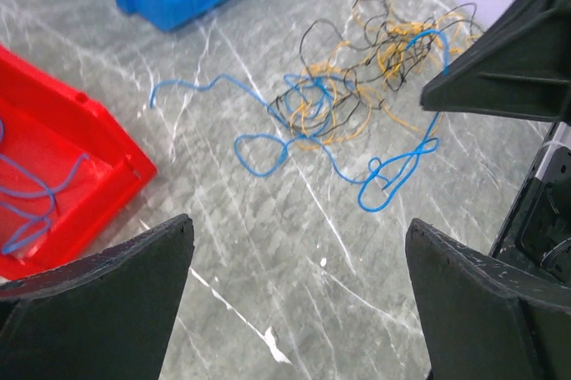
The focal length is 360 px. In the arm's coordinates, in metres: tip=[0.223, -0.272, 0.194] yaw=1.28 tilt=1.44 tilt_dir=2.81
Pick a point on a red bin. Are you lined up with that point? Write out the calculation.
Red bin: pixel (120, 159)
Where the gripper would land if lowered vertically: (247, 310)
Gap right in the image ≈ -0.118 m
Gap up in the image ≈ 0.102 m
Image right, in the arm's axes = (cos(yaw), sin(yaw)) = (cos(1.28), sin(1.28)) = (0.287, 0.958)
Image up, in the arm's axes = (-sin(yaw), cos(yaw)) = (-0.958, 0.287)
Move = gap right × image right + gap up × image up = -0.118 × (0.287, 0.958) + 0.102 × (-0.958, 0.287) = (-0.132, -0.084) m
Goal = tip + move = (0.223, -0.272) + (-0.132, -0.084) = (0.091, -0.356) m
Distance to move = √((-0.132)² + (-0.084)²) = 0.156 m
Lined up (within 0.02 m)? 0.156 ≥ 0.02, so no
